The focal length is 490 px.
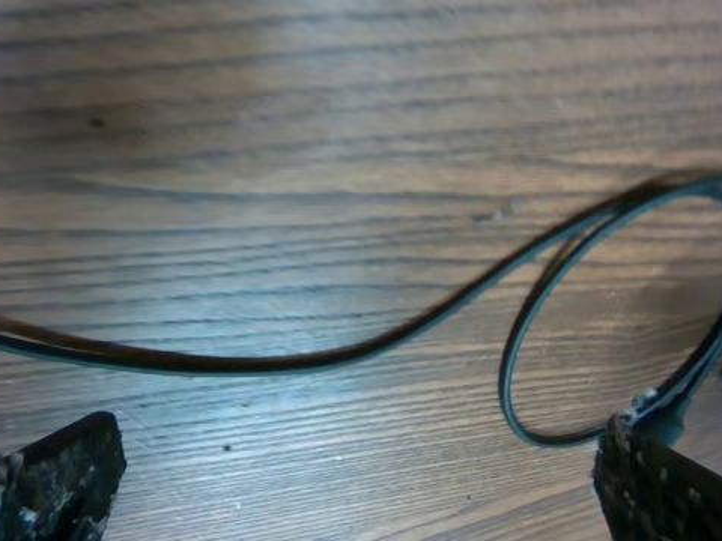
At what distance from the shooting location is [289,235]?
0.146 m

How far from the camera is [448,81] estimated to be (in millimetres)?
137

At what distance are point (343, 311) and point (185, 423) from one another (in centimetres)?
6.7

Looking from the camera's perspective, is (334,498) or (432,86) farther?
(334,498)

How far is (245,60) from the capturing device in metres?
0.123

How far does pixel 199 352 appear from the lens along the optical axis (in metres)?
0.156

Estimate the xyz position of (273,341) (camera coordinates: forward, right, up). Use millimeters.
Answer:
(161, -29, -23)

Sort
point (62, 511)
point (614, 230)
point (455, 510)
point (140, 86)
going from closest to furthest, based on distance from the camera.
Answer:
point (62, 511) → point (140, 86) → point (614, 230) → point (455, 510)

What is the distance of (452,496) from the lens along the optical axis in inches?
8.65

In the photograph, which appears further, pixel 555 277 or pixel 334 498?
pixel 334 498

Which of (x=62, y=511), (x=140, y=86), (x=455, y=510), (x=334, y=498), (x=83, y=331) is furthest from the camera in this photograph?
(x=455, y=510)

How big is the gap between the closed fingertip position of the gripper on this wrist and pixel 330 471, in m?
0.110

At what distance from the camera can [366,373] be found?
17.6 centimetres

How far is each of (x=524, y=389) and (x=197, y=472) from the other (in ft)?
0.429

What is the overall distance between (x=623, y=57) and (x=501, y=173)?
0.049 metres

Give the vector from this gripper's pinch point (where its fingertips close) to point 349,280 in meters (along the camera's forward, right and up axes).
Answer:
(0.062, -0.004, 0.031)

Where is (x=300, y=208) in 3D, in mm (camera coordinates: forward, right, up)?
(143, -18, 18)

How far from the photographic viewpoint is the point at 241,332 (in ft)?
0.514

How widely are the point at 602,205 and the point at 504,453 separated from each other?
11.5 centimetres

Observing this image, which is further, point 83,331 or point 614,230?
point 614,230

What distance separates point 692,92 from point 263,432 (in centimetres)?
18.6

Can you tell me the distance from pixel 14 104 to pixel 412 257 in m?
0.114

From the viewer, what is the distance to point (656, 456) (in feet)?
0.254

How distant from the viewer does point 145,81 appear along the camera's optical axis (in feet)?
0.392

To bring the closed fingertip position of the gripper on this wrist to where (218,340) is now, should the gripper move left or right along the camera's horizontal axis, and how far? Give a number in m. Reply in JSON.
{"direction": "left", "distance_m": 0.045}

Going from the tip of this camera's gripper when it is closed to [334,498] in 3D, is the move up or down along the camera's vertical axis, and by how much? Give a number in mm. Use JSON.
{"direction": "down", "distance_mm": 60}

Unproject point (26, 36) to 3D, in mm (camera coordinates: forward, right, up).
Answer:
(110, -76, 53)
